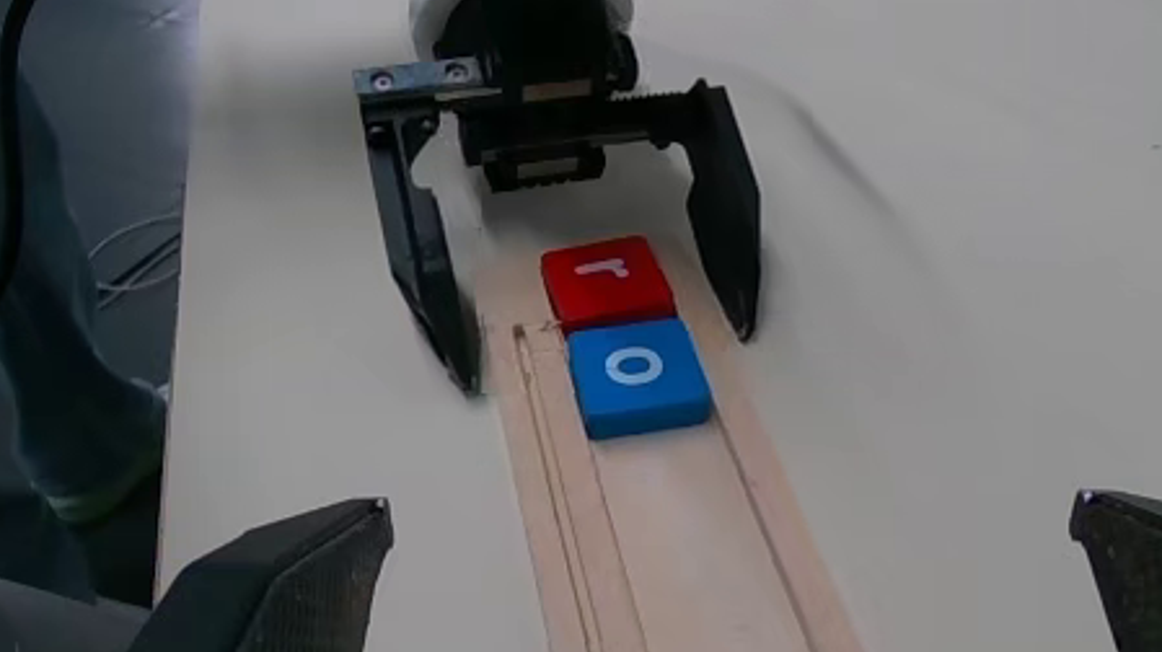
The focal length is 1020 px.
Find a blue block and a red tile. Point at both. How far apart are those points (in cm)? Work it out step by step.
Blue block: pixel (637, 376), depth ≈ 25.1 cm
Red tile: pixel (609, 280), depth ≈ 27.4 cm
Difference across the image ≈ 2.8 cm
Depth difference = 27.4 − 25.1 = 2.3 cm
Distance = √(difference across the image² + depth difference²) = √(2.8² + 2.3²) = 3.6 cm
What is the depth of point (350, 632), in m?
0.091
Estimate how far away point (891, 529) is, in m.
0.243
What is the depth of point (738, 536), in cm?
23.8
